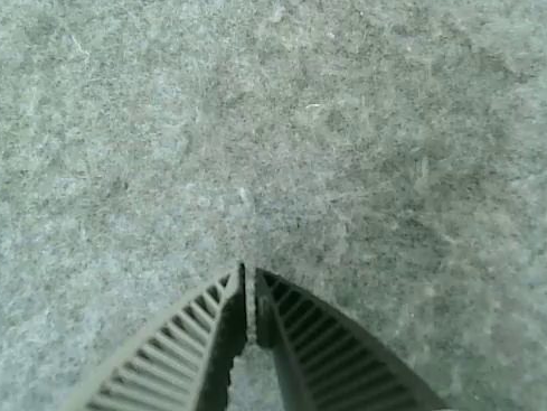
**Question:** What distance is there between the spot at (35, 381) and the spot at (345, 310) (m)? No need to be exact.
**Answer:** 0.09 m

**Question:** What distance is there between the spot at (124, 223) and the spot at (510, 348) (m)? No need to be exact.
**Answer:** 0.12 m

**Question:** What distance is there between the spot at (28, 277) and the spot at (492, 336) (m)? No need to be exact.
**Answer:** 0.13 m

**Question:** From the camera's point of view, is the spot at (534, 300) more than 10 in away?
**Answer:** no

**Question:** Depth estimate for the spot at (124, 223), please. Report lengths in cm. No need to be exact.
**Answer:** 15 cm

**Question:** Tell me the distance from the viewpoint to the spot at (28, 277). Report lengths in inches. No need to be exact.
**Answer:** 6 in

